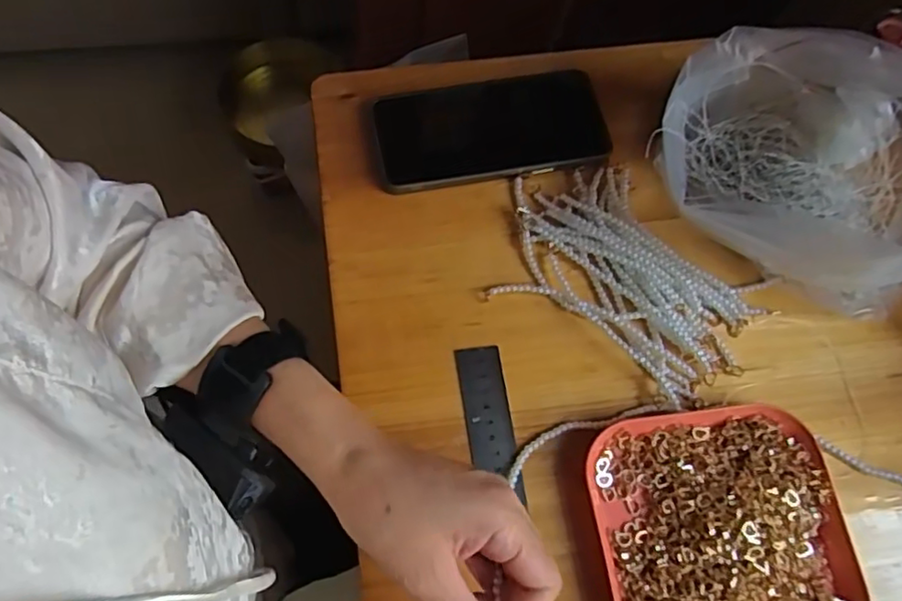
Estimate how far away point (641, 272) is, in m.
0.401
